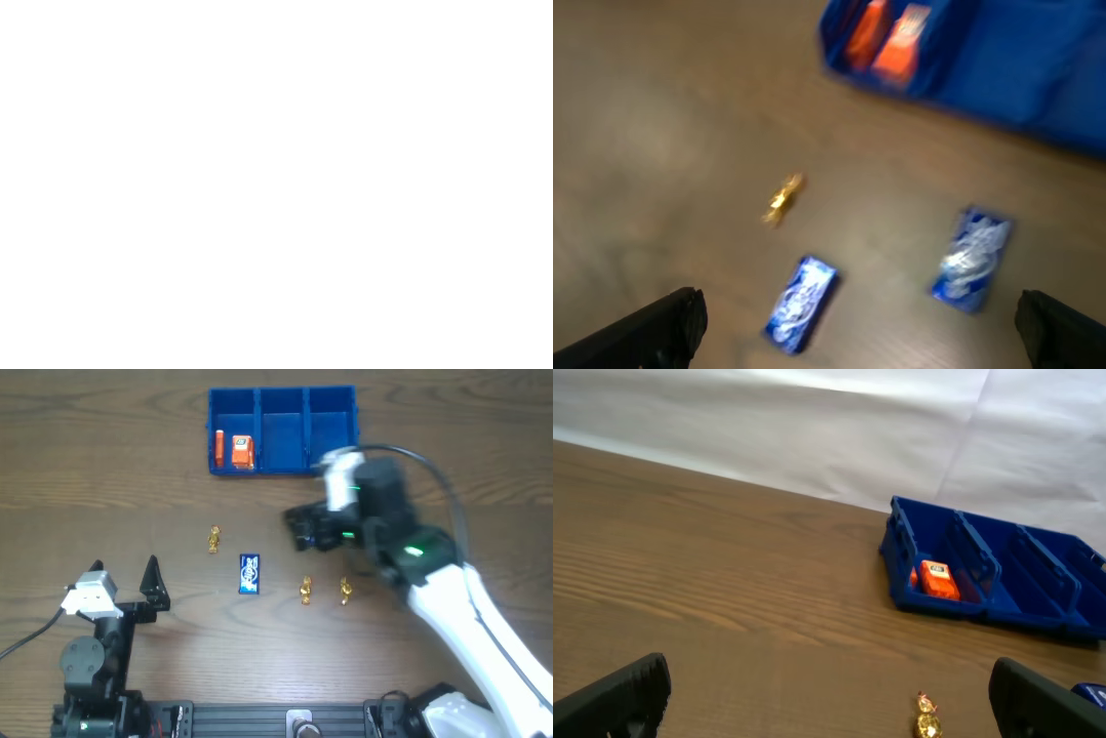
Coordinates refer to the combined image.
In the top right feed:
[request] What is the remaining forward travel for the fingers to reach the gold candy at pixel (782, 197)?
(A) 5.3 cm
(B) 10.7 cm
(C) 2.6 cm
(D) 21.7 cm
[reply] D
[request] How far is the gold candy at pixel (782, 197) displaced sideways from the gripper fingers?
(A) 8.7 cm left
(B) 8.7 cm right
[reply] A
